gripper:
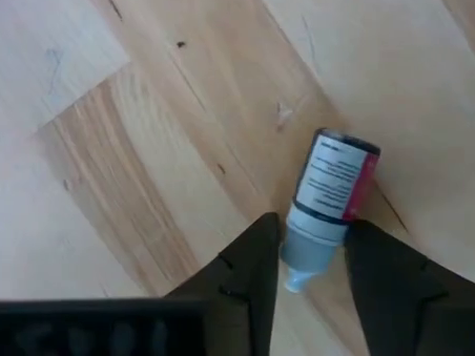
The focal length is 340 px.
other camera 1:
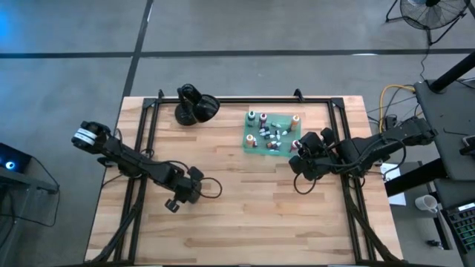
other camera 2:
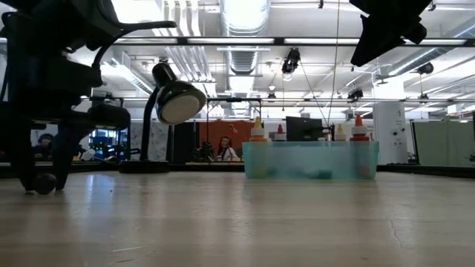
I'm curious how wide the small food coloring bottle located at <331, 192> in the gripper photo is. Looks like 0.7 in.
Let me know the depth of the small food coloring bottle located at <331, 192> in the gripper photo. The depth is 3.5 in.
